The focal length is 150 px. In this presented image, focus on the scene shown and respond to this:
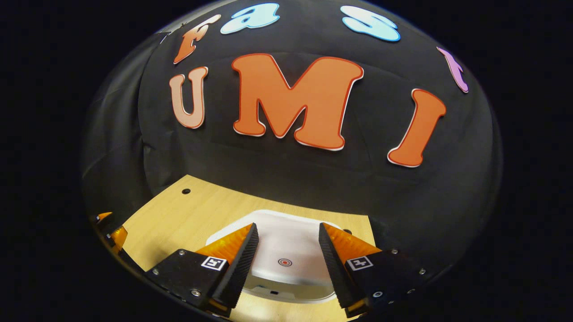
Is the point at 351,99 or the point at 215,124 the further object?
the point at 215,124

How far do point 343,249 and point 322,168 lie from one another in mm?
363

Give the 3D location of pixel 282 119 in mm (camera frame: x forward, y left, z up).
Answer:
(367, 14, 139)

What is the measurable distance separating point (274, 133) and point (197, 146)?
1.284ft

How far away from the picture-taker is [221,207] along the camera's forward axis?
0.556 m

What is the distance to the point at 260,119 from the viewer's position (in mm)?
386

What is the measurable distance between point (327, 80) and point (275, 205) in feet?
1.857

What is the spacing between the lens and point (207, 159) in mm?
577

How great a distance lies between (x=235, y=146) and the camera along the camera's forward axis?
477mm

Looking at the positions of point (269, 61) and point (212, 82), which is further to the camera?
point (212, 82)

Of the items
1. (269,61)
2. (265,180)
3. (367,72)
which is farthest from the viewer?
(265,180)

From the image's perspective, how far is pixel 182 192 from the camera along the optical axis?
1.933 ft

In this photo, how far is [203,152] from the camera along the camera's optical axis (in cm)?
56.0

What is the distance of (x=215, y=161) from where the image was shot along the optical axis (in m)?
0.563

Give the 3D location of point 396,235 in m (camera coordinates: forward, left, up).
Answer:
(0.464, -0.535, -0.391)

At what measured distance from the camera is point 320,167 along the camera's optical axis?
1.435ft

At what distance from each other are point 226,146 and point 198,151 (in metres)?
0.197

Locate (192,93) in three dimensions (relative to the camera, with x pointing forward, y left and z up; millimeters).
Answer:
(384, 360, 307)

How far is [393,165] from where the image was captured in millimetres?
360

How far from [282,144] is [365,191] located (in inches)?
13.63

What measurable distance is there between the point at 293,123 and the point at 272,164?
181 mm

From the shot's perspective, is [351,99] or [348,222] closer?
[351,99]

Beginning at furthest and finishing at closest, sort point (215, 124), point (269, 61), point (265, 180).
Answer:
1. point (265, 180)
2. point (215, 124)
3. point (269, 61)
